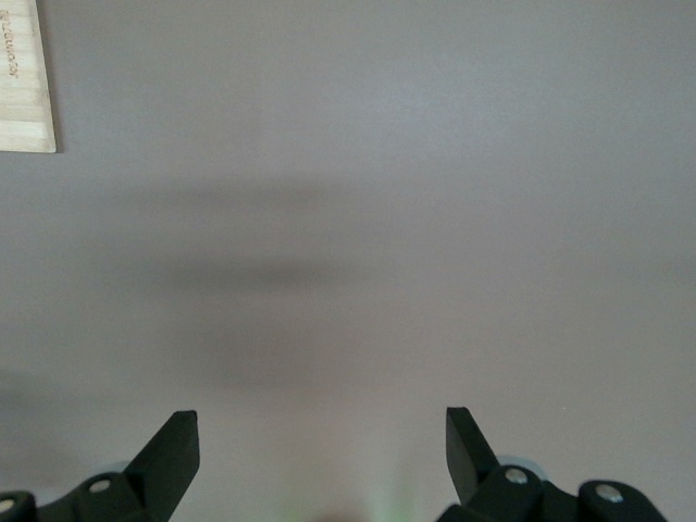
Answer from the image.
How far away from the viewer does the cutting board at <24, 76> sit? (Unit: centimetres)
49.9cm.
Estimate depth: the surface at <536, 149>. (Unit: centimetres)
51.6cm.
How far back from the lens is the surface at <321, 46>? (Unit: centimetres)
49.0cm.
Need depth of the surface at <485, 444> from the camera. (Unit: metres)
0.120m.
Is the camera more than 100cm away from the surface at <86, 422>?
No.
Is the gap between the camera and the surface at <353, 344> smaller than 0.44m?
No.
